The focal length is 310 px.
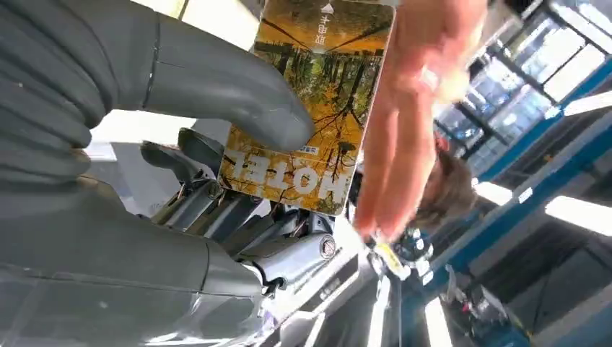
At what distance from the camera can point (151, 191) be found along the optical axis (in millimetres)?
1468

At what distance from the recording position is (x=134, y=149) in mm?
1526

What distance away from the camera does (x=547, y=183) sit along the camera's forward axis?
3.424 meters

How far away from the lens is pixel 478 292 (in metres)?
1.946

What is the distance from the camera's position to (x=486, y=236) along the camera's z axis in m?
3.643

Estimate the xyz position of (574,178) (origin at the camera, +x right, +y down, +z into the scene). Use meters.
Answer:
(2.906, 0.032, 3.357)

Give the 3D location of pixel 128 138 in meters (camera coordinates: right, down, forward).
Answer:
(-0.299, -0.063, 0.518)

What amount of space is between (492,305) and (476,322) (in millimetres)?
179

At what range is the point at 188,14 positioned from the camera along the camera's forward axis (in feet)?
1.399

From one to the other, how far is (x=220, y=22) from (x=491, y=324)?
220.4 cm

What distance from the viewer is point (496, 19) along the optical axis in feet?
8.020

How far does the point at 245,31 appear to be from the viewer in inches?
21.32

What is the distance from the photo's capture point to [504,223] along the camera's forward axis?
3572mm

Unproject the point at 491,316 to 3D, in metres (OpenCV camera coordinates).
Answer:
(1.117, 0.846, 1.865)
